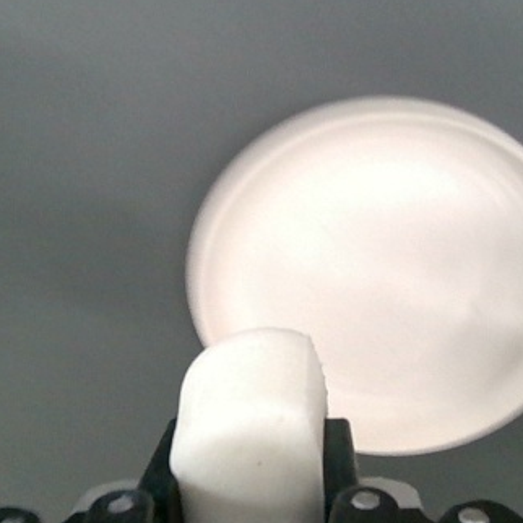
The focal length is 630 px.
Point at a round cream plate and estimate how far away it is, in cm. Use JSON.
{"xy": [410, 270], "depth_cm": 33.9}
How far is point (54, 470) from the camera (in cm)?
42.3
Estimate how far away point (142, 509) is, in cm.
11.7
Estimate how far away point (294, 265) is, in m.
0.341
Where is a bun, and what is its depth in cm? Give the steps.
Location: (249, 440)
Endpoints: (171, 471), (322, 473)
Apparent size = sqrt((322 - 171)**2 + (473 - 471)**2) = 151 px
True size ~ 3.2 cm
Depth = focal length * true size / apparent size = 630 * 3.2 / 151 = 13.4 cm
